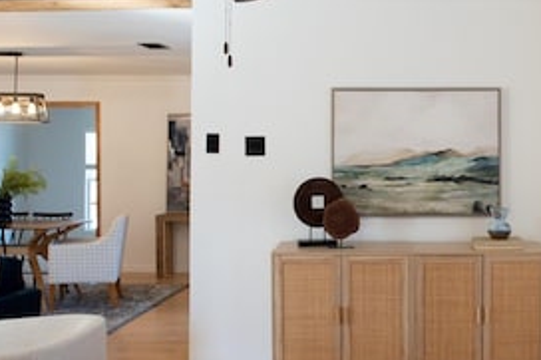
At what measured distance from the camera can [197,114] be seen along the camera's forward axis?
433 centimetres

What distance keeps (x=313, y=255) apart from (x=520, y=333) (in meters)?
1.28

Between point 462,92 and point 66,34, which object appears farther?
point 66,34

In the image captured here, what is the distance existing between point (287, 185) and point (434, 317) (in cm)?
125

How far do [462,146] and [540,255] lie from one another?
34.1 inches

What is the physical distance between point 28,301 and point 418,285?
2.20 meters

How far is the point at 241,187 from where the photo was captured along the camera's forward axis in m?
4.34

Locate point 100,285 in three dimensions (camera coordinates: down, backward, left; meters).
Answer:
(1.15, -7.75, 1.81)

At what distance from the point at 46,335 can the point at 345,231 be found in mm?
1695

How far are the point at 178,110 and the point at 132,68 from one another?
30.8 inches

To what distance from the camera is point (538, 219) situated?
4026mm

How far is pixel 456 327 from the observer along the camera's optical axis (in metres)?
3.72

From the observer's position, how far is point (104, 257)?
6508 mm

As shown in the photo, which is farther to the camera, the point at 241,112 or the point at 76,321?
the point at 241,112

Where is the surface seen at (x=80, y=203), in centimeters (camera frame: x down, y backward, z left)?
(34, -1037, 270)

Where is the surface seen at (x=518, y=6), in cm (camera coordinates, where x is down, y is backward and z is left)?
(-111, -399, -158)

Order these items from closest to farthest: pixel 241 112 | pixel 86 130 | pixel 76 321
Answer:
pixel 76 321
pixel 241 112
pixel 86 130

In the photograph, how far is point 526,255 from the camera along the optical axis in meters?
3.64

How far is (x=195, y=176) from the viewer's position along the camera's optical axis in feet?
14.3

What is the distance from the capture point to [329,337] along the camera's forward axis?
3.83m

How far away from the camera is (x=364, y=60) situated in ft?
13.7

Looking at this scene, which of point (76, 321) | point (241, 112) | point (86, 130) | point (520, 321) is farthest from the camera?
point (86, 130)

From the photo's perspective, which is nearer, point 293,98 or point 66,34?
point 293,98
